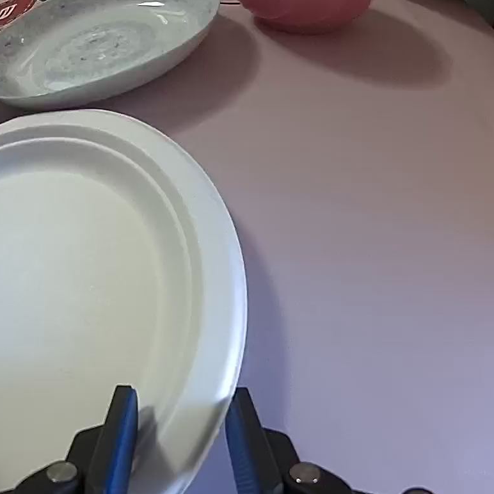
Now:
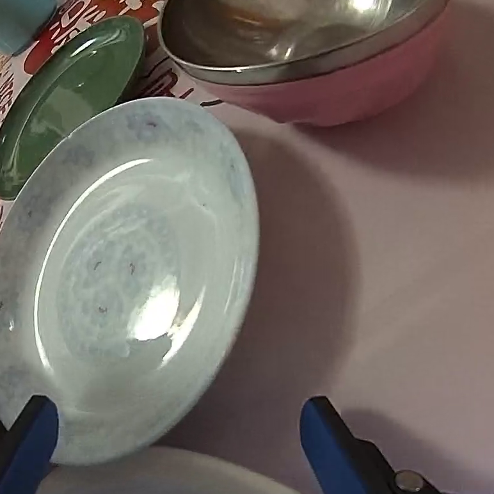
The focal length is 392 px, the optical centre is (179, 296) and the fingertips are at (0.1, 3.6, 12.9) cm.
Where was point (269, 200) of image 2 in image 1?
[219, 42]
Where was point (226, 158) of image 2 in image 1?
[208, 10]
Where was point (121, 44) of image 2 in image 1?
out of view
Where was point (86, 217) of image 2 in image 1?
[99, 20]
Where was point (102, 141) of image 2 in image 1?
out of view
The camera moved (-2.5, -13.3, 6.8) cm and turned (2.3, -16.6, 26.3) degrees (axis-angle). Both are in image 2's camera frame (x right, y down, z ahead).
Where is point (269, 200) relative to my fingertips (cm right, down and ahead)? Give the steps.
Same point in image 1: (219, 42)
Lens distortion: too large to triangulate
Estimated depth ≈ 15.9 cm
Right of the camera ≈ 3.8 cm
Down from the camera ≈ -4.1 cm
Offset = (right, down, depth) − fingertips = (3.8, -4.1, 15.9) − (0.1, 3.6, 12.9) = (3.7, -7.7, 3.0) cm
Between the fingers? no
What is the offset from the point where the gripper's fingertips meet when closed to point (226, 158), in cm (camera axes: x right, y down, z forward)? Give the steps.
Same point in image 1: (208, 10)
Lens distortion: too large to triangulate
Estimated depth ≈ 14.7 cm
Right of the camera ≈ 1.9 cm
Down from the camera ≈ -5.5 cm
Offset = (right, down, depth) − fingertips = (1.9, -5.5, 14.7) − (0.1, 3.6, 12.9) = (1.8, -9.1, 1.8) cm
Between the fingers? no
